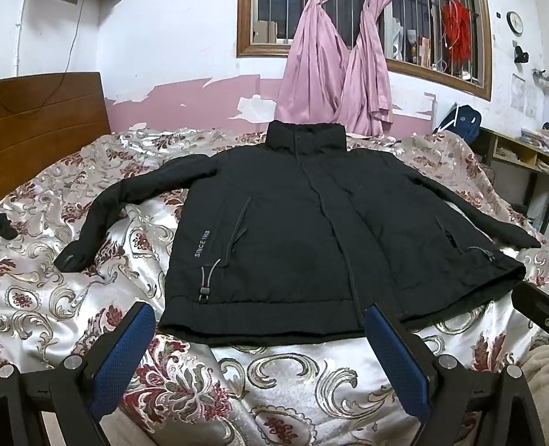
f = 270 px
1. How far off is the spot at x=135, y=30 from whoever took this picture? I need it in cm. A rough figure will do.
~122 centimetres
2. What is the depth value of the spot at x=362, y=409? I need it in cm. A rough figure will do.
~17 centimetres
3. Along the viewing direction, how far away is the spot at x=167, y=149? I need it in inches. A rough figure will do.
~48 inches
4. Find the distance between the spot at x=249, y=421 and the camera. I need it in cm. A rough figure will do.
~17 centimetres
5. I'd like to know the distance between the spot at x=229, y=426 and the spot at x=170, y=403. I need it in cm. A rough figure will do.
~5 centimetres
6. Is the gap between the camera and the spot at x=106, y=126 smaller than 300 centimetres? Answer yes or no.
yes
